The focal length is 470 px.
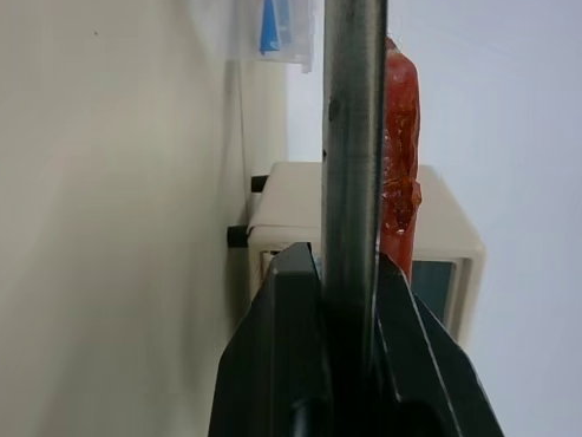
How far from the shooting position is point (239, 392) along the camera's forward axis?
0.196ft

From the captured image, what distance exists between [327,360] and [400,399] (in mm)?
10

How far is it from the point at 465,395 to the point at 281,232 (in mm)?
187

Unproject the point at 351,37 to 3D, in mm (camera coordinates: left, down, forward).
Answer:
(-8, -23, 59)

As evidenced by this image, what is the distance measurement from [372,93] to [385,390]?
0.04 meters

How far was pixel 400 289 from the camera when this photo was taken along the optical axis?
74mm

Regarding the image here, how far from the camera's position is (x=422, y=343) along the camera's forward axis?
0.06 metres

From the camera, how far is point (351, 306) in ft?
0.21

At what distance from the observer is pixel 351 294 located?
0.209ft

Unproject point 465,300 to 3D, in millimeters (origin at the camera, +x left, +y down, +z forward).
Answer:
(-97, 46, 258)

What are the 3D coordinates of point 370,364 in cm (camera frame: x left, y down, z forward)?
(-1.1, 2.0, 6.3)

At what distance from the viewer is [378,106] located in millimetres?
60

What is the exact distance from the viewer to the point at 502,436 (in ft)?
0.19

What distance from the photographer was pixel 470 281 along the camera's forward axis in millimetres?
258

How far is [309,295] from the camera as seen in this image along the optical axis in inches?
2.71
